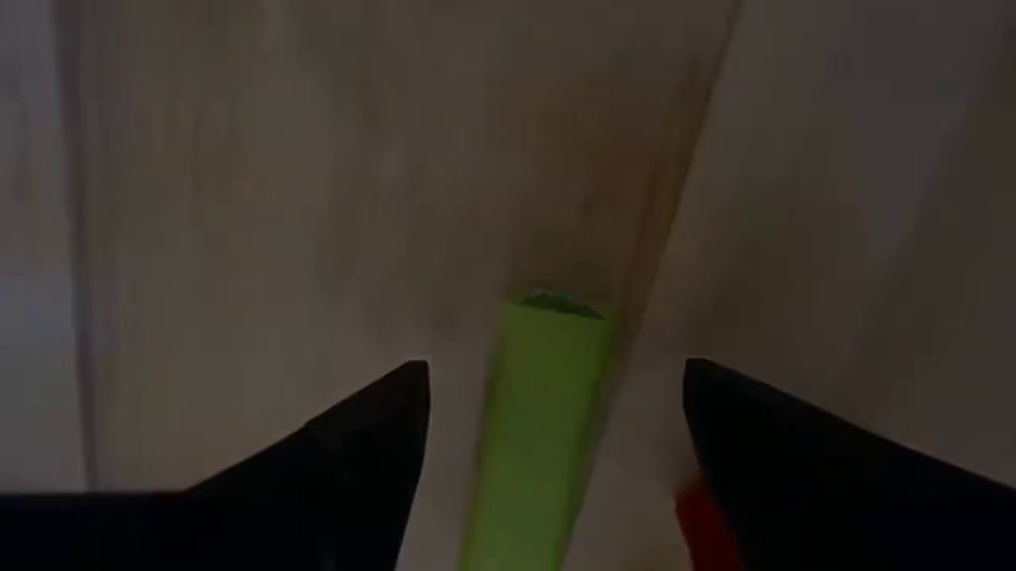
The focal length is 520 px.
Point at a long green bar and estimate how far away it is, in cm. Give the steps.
Location: (540, 421)
Edges: (481, 426), (590, 446)
Size in the image = sqrt((590 - 481)^2 + (446 - 426)^2) = 111 px
Physical size: about 2.7 cm
Distance from the camera = focal length * physical size / size in the image = 520 * 2.7 / 111 = 12.6 cm
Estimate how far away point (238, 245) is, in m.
0.118
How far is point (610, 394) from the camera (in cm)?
12.0
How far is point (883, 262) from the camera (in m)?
0.104
